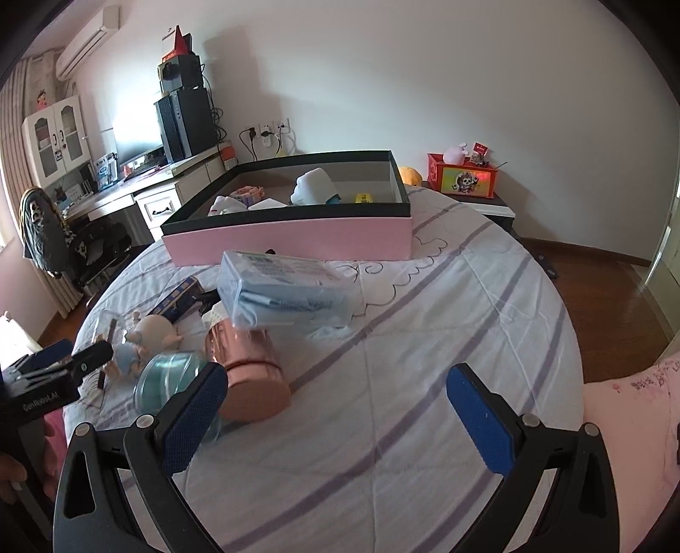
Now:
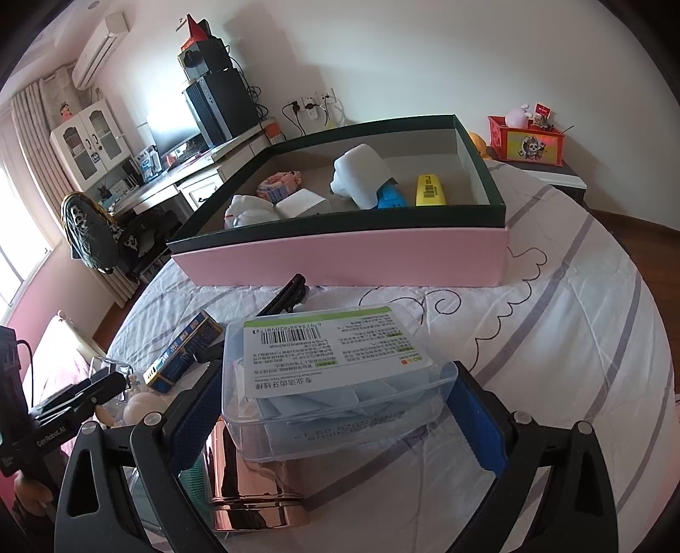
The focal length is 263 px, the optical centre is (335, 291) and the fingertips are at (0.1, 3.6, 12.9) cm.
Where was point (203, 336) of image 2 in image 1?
[190, 295]
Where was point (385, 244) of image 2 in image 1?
[331, 227]
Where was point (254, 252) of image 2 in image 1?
[233, 234]
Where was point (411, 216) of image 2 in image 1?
[349, 209]
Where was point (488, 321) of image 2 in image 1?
[402, 276]
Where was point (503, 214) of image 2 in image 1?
[408, 209]
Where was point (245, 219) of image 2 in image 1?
[227, 212]
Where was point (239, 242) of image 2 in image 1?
[222, 226]
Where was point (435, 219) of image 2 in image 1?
[361, 211]
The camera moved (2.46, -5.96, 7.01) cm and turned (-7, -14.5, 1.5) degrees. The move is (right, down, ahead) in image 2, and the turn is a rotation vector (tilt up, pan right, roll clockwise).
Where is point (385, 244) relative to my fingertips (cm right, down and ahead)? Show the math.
In image 1: (331, 227)
Lens distortion: small
Corrected for the turn = (331, 227) rotated by (7, 14.5, -1.5) degrees = (398, 188)
Shift in y = 188 - 244 = -56 px
Pixels from centre = 188 - 291 = -103 px
Depth = (focal length · move down - pixels from centre · move ahead) / shift = (263 · (-5.96) - (-103) · 7.01) / (-56) = (-1567.48 - (-722.03)) / (-56) = -845.45 / (-56) = 15.1 cm
Right of the camera ≈ 3.0 cm
Down from the camera ≈ -2.8 cm
From the fingertips = (right, down, depth) - fingertips = (3.0, -2.8, 15.1) - (0.1, 3.6, 12.9) = (2.9, -6.4, 2.2) cm
Between the fingers? no
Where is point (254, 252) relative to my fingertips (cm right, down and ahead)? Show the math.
In image 1: (233, 234)
Lens distortion: too large to triangulate
Depth by eye ≈ 18.7 cm
Right of the camera ≈ -6.0 cm
Down from the camera ≈ -2.9 cm
From the fingertips = (right, down, depth) - fingertips = (-6.0, -2.9, 18.7) - (0.1, 3.6, 12.9) = (-6.1, -6.5, 5.8) cm
Between the fingers? no
